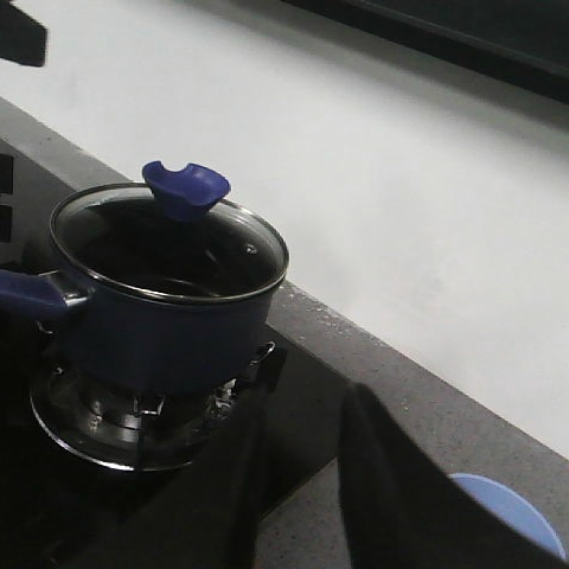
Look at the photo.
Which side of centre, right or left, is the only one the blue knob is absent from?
right
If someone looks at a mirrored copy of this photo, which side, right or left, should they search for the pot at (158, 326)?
right
